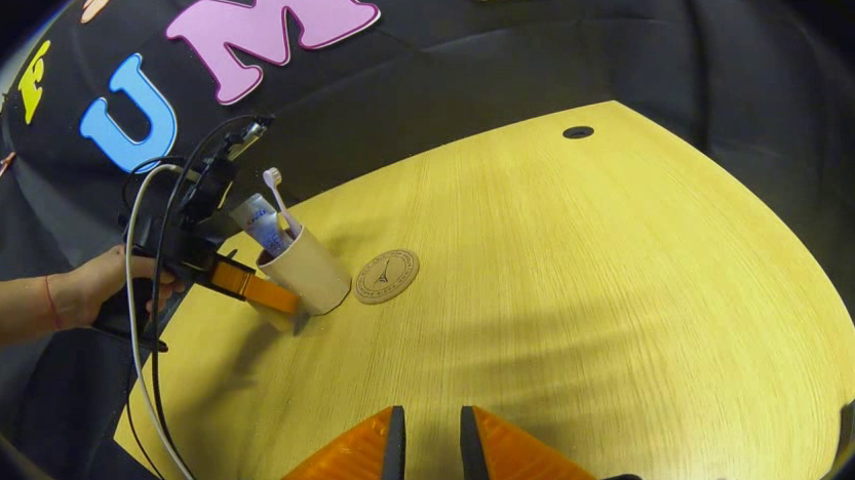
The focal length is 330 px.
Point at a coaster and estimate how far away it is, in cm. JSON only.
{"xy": [388, 274], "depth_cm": 39.6}
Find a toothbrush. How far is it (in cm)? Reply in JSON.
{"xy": [274, 182], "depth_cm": 33.2}
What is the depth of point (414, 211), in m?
0.49
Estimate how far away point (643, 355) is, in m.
0.18
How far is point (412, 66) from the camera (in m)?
0.49
